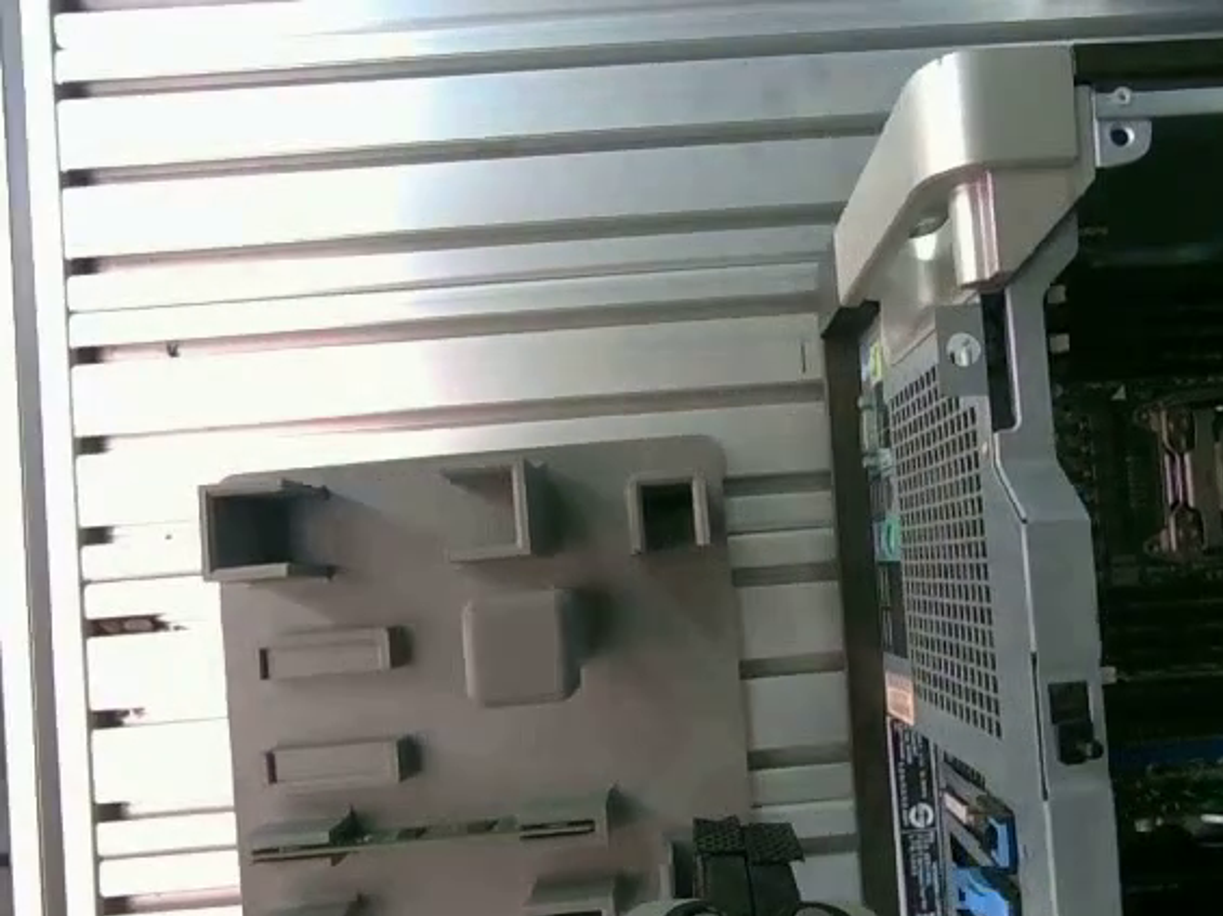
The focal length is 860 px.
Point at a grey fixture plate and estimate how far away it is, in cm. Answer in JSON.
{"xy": [343, 659], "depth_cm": 35.3}
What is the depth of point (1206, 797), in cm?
29.9
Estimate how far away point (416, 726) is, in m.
0.361
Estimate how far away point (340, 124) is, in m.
0.379
